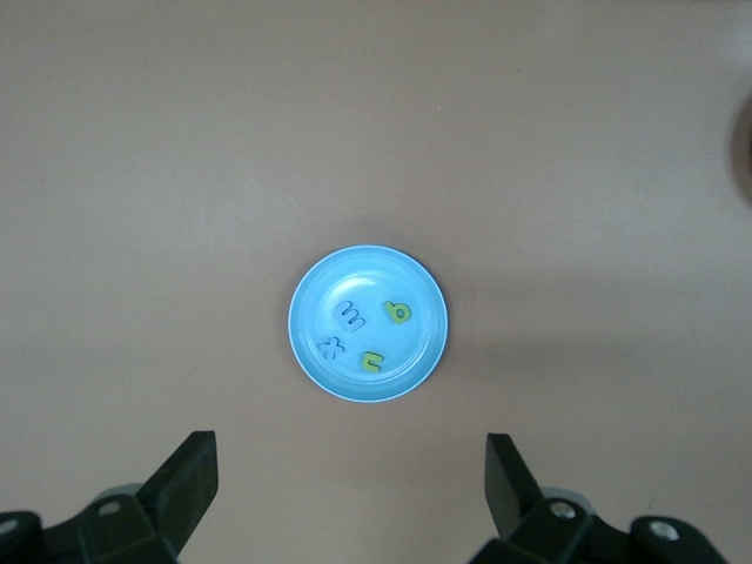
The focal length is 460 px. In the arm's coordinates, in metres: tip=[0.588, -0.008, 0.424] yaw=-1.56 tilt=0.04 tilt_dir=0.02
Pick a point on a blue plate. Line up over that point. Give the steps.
Blue plate: at (311, 353)
Going straight down, the gripper lands at: (372, 318)
Error right in the picture ≈ -0.079 m
Error up in the picture ≈ -0.043 m
Picture right, in the arm's axes = (cos(yaw), sin(yaw)) = (cos(-1.56), sin(-1.56)) = (0.011, -1.000)
Picture up, in the arm's axes = (-sin(yaw), cos(yaw)) = (1.000, 0.011)
Move = error right × picture right + error up × picture up = -0.079 × (0.011, -1.000) + (-0.043) × (1.000, 0.011) = (-0.044, 0.079) m
New position = tip + move = (0.588, -0.008) + (-0.044, 0.079) = (0.544, 0.071) m
Distance to move = √((-0.044)² + 0.079²) = 0.090 m
Lined up before moving (within 0.02 m)? 0.090 ≥ 0.02, so no
